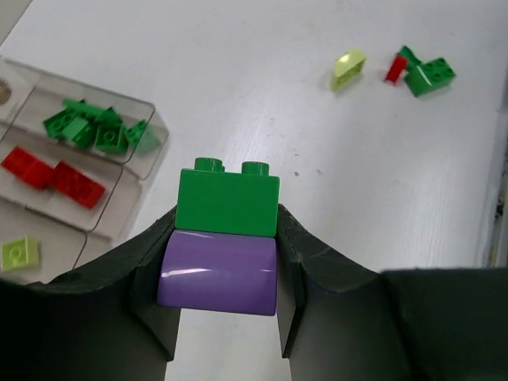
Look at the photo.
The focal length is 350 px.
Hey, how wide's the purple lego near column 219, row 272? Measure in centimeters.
Close to 2.2 centimeters.
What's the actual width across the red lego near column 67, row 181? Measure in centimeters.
It's about 3.0 centimeters across.
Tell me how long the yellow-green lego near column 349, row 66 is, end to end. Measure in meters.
I make the yellow-green lego near column 349, row 66 about 0.051 meters.
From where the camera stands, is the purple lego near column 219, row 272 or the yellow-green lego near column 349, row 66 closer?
Should be the purple lego.
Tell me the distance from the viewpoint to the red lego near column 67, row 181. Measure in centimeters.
It's roughly 41.6 centimeters from the lens.
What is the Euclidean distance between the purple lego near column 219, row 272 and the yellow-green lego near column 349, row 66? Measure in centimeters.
roughly 38.6 centimeters
